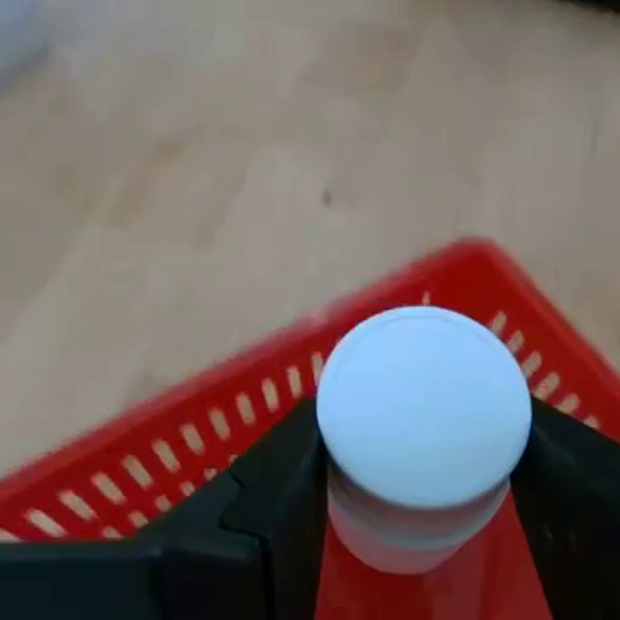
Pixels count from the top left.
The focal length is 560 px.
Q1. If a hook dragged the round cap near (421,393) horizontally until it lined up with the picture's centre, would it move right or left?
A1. Left

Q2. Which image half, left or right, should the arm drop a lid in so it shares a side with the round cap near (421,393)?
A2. Right

